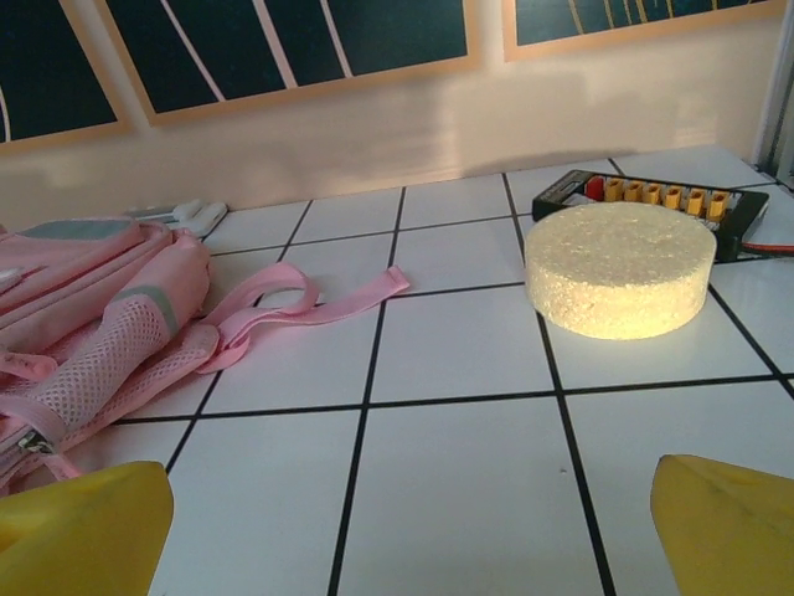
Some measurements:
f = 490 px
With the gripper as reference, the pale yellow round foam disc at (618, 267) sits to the right.
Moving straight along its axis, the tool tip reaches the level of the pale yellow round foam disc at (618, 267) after 6.9 inches.
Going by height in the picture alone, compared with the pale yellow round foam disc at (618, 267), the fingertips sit lower.
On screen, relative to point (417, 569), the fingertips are higher.
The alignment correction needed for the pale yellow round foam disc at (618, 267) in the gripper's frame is 4.6 inches to the right and 1.1 inches down.
